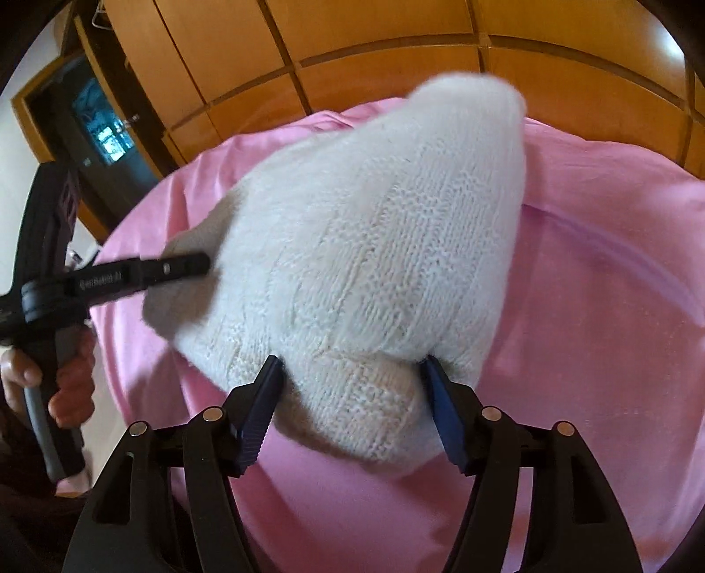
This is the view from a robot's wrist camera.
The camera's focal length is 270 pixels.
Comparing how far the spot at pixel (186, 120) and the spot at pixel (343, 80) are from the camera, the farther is the spot at pixel (186, 120).
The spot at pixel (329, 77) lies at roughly 43.2 centimetres from the camera.
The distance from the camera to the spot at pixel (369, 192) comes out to 12.7 centimetres.
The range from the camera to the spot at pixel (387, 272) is 11.2 centimetres.
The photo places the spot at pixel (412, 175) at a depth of 12.5 centimetres.
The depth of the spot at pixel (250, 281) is 14.0 centimetres.
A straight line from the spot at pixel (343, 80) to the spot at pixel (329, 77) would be 3.4 centimetres long.
